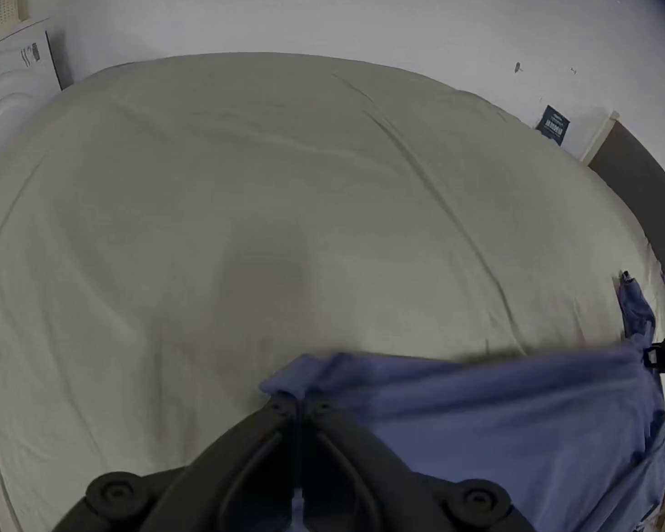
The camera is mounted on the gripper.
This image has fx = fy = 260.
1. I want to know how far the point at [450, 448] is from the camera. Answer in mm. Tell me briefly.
It's 105mm away.
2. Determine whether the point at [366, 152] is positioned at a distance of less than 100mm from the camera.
no
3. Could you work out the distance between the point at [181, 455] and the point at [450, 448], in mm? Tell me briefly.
approx 133mm
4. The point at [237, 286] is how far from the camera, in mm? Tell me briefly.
Somewhere near 130mm.
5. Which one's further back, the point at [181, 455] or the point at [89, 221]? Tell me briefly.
The point at [89, 221] is deeper.
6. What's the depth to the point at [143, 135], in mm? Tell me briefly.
201mm, roughly.
